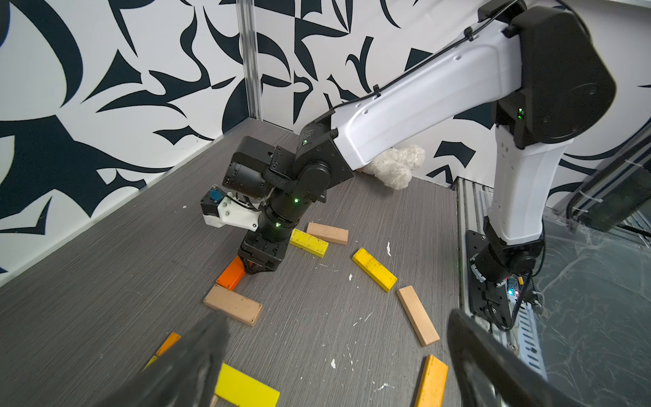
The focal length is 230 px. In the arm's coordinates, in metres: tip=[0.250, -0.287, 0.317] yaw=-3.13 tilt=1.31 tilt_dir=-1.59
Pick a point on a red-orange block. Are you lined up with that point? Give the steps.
Red-orange block: at (231, 273)
Where the gripper would land if lowered vertically: below the image
Offset right in the image ≈ -0.148 m
Offset up in the image ≈ 0.179 m
Image right, in the arm's axes = (cos(yaw), sin(yaw)) = (cos(-3.13), sin(-3.13)) = (-1.000, -0.012)
Image up, in the arm's axes = (-sin(yaw), cos(yaw)) = (0.012, -1.000)
Move = offset right × image right + offset up × image up = -0.148 × (-1.000, -0.012) + 0.179 × (0.012, -1.000) = (0.150, -0.177) m
Target = tip + move = (0.250, -0.287) + (0.150, -0.177) = (0.400, -0.464) m
Distance to move = √(0.150² + (-0.177)²) = 0.232 m
Lined up (within 0.02 m)? 0.232 ≥ 0.02, so no
